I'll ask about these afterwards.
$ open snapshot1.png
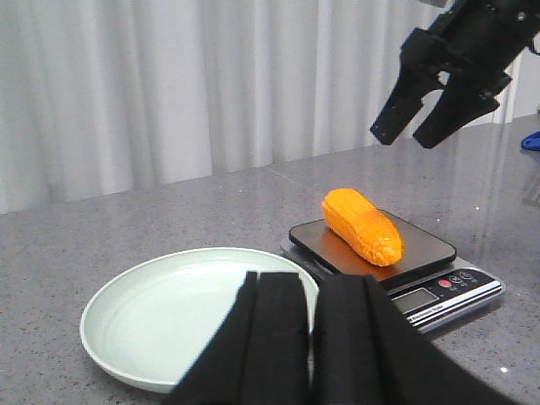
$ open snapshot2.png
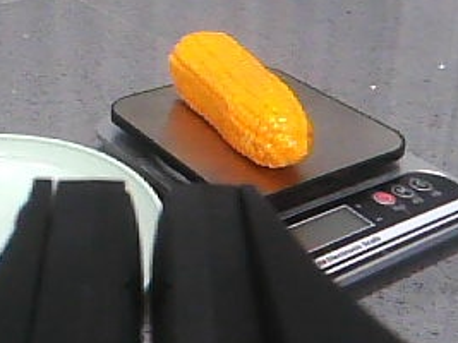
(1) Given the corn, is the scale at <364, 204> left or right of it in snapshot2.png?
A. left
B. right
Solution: B.
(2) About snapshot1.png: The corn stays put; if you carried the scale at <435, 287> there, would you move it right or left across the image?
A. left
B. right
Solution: A.
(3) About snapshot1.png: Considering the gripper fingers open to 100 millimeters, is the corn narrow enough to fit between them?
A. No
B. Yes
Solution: B.
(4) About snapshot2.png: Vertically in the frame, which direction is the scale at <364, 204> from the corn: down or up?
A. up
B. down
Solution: B.
